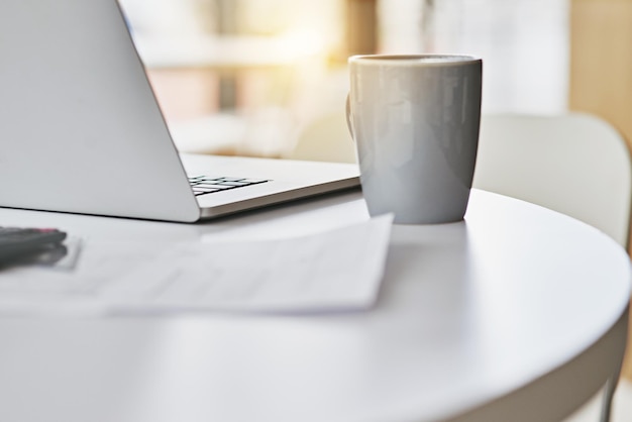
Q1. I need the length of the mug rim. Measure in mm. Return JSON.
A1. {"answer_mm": 86}

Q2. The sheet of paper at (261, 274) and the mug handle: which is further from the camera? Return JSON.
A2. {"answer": "mug handle"}

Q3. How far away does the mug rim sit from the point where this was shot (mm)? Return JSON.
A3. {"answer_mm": 847}

